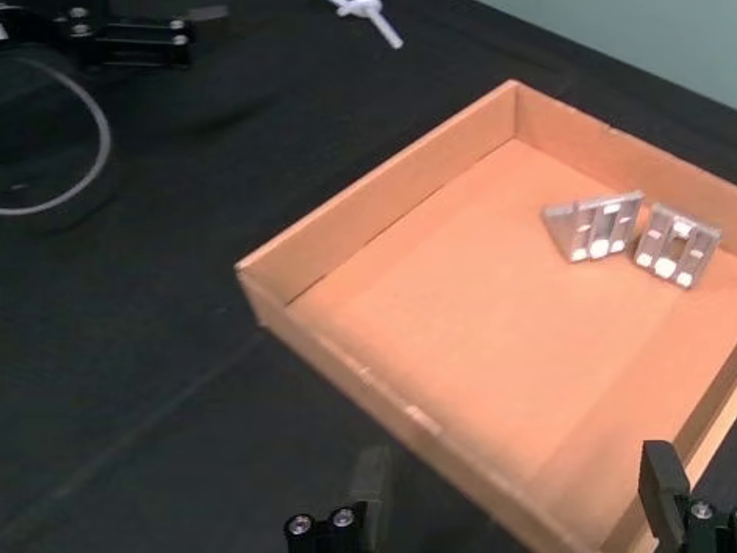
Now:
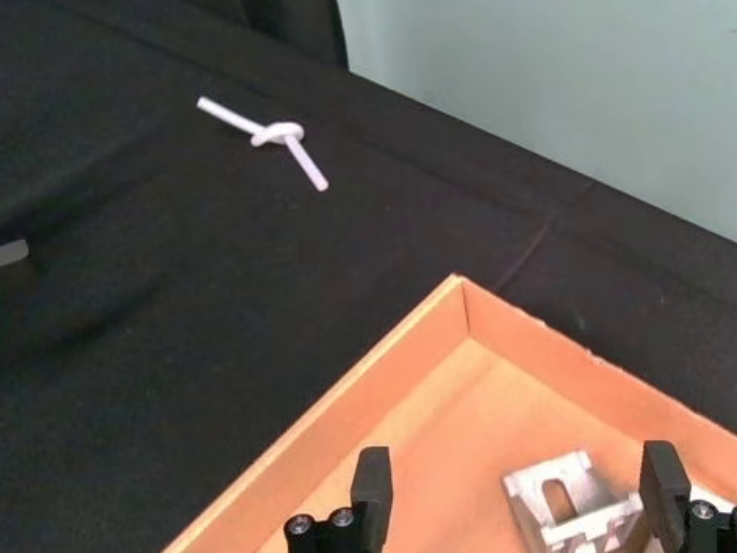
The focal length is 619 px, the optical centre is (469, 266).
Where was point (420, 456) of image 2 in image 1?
[481, 200]
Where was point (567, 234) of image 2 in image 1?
[586, 85]
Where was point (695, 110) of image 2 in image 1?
[685, 51]
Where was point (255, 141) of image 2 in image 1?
[340, 12]
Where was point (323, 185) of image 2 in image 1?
[398, 44]
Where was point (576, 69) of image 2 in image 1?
[586, 15]
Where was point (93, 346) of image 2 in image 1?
[228, 130]
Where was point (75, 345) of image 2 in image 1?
[215, 128]
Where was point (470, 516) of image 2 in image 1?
[518, 232]
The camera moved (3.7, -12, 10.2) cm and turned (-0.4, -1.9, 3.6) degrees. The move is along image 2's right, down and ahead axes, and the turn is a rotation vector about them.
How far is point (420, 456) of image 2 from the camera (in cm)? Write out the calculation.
In image 1: (481, 200)
Lens distortion: small
Corrected for the turn = (481, 200) rotated by (0.4, 1.9, -3.6) degrees = (497, 194)
Parallax in y = 194 - 456 = -262 px
Pixels from centre = 194 - 266 = -72 px
Depth = (focal length * move down - pixels from centre * move ahead) / parallax = (619 * (-12) - (-72) * 10.2) / (-262) = (-7428 - (-734.4)) / (-262) = -6693.6 / (-262) = 25.5 cm
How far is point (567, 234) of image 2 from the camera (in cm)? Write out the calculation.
In image 1: (586, 85)
Lens distortion: small
Corrected for the turn = (586, 85) rotated by (0.4, 1.9, -3.6) degrees = (596, 71)
Parallax in y = 71 - 234 = -163 px
Pixels from centre = 71 - 266 = -195 px
Depth = (focal length * move down - pixels from centre * move ahead) / parallax = (619 * (-12) - (-195) * 10.2) / (-163) = (-7428 - (-1989)) / (-163) = -5439 / (-163) = 33.4 cm
